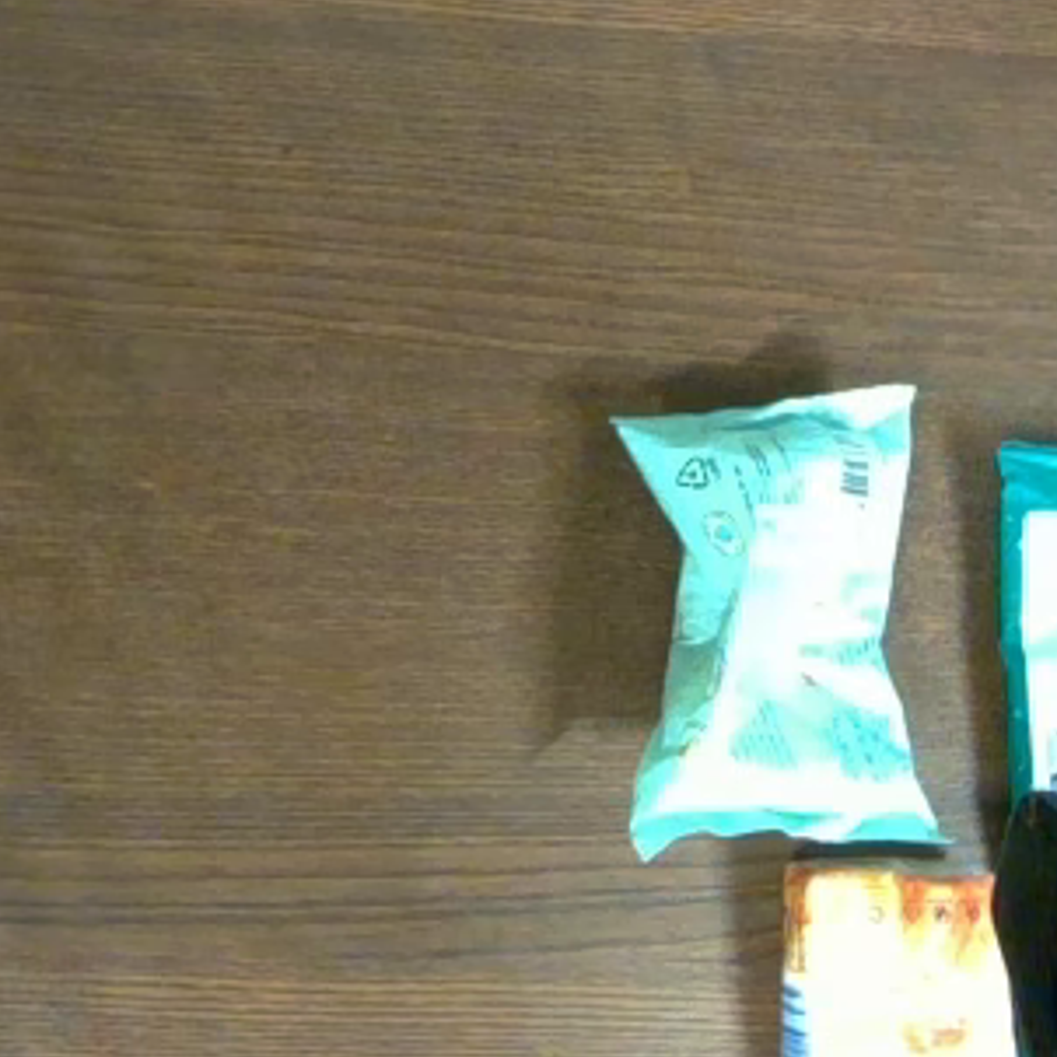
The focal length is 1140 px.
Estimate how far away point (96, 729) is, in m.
0.313
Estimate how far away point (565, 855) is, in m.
0.316
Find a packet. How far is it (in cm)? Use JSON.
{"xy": [778, 481], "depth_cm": 29.2}
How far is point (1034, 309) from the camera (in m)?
0.348
